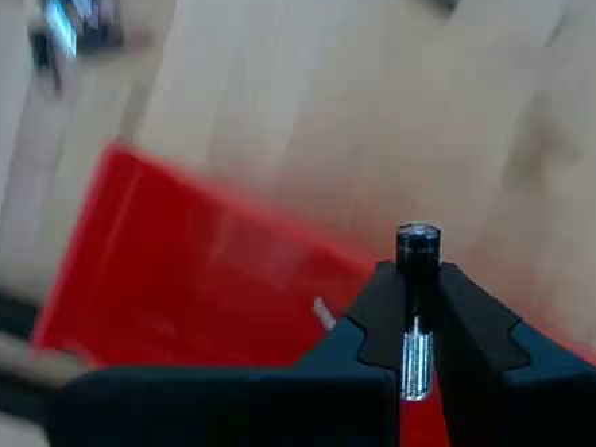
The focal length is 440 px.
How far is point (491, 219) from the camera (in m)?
0.29
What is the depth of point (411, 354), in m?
0.10
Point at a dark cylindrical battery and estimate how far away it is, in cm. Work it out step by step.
Pixel: (418, 237)
Endpoints: (418, 223), (418, 318)
Size in the image = 318 - 223 = 95 px
Real size ≈ 2.1 cm
Depth = focal length · real size / size in the image = 440 · 2.1 / 95 = 9.7 cm
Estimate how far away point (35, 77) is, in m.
0.28
